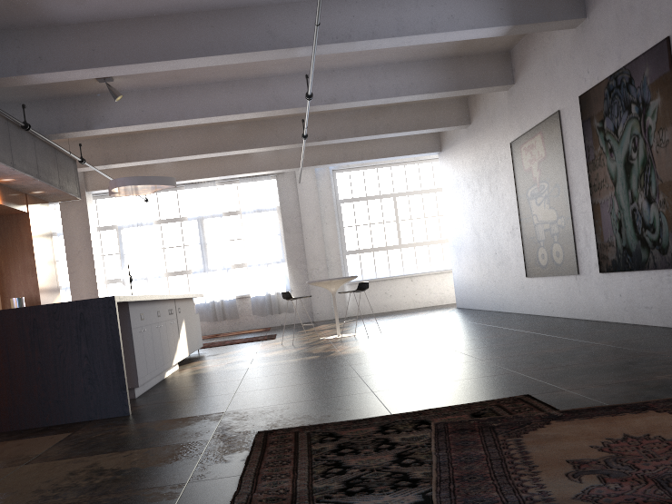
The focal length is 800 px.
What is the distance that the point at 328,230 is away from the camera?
20336 millimetres

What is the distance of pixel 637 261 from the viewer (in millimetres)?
8471

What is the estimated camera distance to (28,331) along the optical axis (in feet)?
20.9

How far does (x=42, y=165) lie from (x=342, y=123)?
18.6 ft

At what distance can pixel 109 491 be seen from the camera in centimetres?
370

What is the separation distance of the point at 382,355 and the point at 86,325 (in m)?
3.47

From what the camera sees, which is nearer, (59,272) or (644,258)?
(644,258)

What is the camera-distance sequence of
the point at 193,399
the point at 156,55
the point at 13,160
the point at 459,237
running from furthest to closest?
the point at 459,237 > the point at 13,160 > the point at 156,55 > the point at 193,399

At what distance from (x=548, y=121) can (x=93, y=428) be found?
24.2 ft

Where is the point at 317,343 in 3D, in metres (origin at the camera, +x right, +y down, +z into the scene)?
(-0.28, 1.37, 11.93)

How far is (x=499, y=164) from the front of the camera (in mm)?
13382

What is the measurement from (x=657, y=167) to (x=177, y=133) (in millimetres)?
9141

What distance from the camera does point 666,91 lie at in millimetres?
7520

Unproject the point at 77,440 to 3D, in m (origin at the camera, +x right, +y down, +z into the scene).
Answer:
(-1.74, 1.27, 5.39)

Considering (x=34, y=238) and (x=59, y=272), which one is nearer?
(x=34, y=238)

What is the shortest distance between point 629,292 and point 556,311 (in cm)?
255

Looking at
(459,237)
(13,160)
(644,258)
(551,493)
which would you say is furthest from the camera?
(459,237)

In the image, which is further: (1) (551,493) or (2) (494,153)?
(2) (494,153)

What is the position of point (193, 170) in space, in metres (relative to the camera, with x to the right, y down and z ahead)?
(-3.06, -1.75, 17.48)

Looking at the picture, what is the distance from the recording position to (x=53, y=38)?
8813 millimetres

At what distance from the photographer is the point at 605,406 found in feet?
13.7

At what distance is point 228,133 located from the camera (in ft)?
48.2

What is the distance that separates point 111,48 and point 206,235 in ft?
37.7
